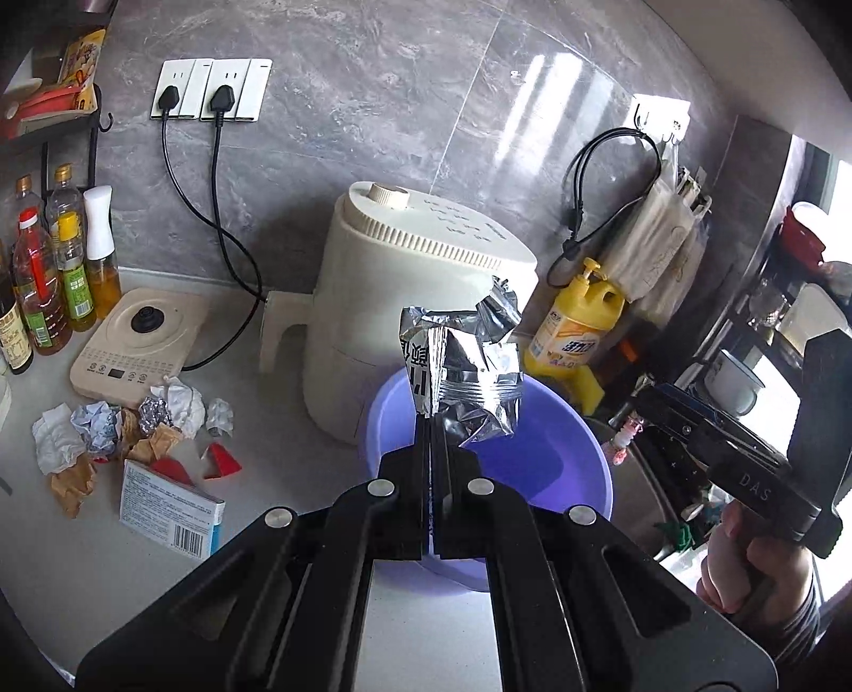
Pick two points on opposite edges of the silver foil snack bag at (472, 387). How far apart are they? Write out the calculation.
Actual span ≈ 6.1 cm
Edge pixels: (456, 311), (484, 439)
Span in the image = √((484 - 456)² + (439 - 311)²) = 131 px
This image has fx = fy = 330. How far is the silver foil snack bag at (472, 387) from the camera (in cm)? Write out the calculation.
Depth = focal length × actual span / span in the image = 330 × 6.1 / 131 = 15.4 cm
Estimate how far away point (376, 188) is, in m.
0.275
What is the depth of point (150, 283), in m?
0.395
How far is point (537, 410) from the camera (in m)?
0.290
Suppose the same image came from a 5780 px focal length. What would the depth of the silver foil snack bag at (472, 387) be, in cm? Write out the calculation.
Depth = focal length × actual span / span in the image = 5780 × 6.1 / 131 = 269.1 cm
